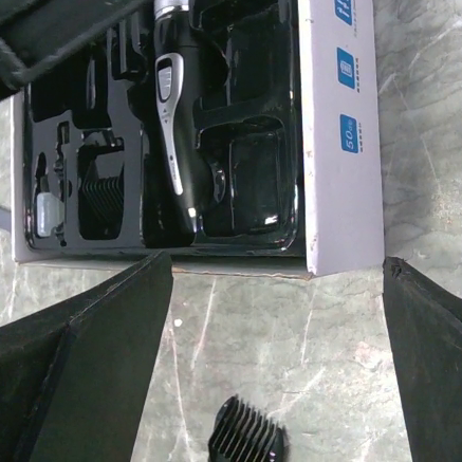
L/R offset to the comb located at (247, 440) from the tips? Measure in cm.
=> left by 2.0 centimetres
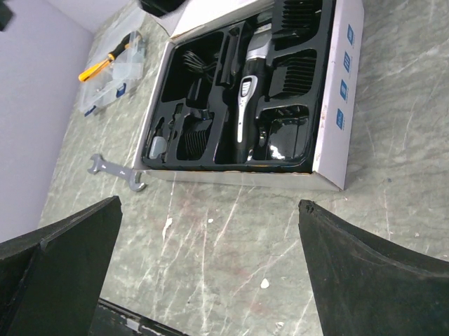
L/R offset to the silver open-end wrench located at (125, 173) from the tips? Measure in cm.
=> left by 16.3 centimetres
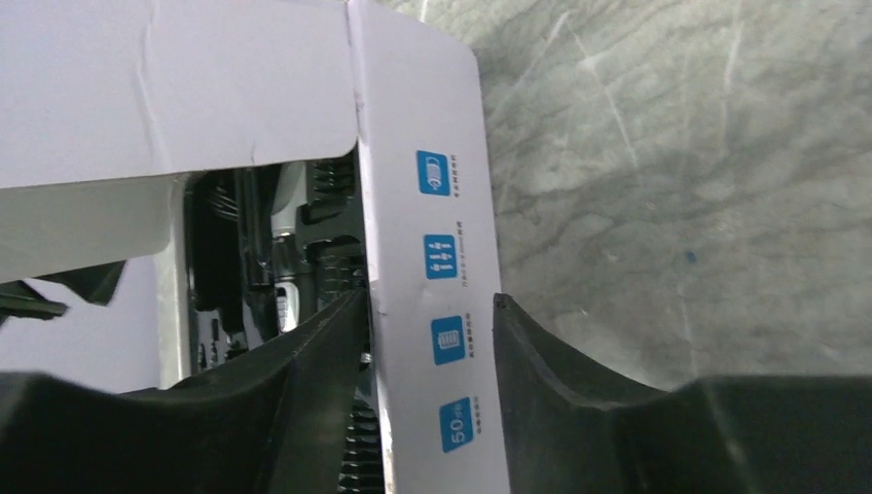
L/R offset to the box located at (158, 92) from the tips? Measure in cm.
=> left by 6.3 centimetres
